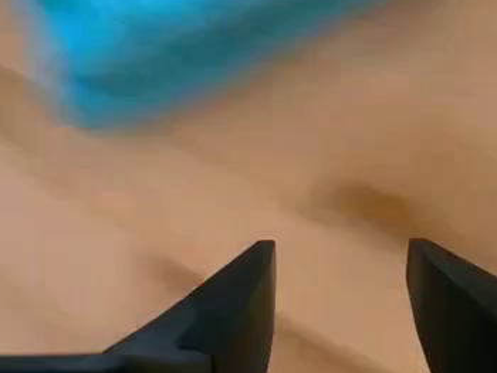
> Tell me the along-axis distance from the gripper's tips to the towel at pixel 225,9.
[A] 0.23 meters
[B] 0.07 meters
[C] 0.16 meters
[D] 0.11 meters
[B] 0.07 meters
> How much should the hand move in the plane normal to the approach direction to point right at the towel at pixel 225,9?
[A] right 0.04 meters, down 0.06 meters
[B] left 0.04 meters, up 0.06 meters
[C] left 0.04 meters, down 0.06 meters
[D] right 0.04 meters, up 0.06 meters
[B] left 0.04 meters, up 0.06 meters
